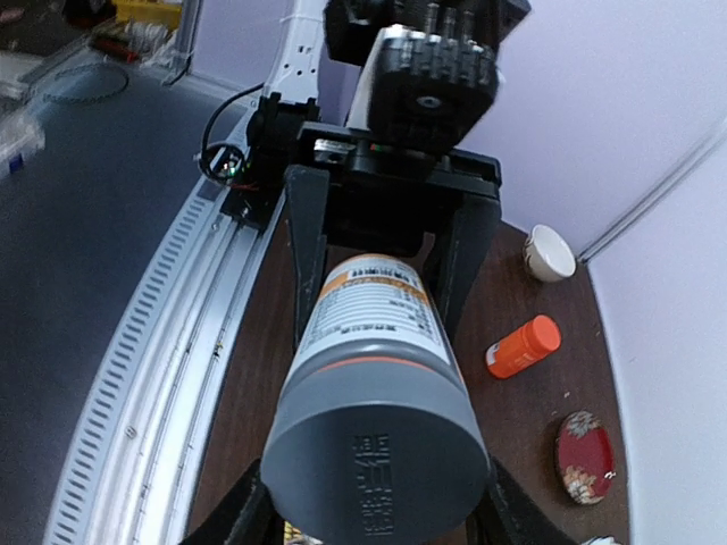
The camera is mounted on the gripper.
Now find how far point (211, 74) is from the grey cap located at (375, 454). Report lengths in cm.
75.5 centimetres

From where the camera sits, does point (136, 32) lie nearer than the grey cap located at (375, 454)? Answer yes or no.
No

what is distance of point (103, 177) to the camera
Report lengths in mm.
435 millimetres

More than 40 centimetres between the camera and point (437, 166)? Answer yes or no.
No

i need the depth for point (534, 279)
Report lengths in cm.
70.7 centimetres

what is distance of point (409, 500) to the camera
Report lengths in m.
0.072 metres

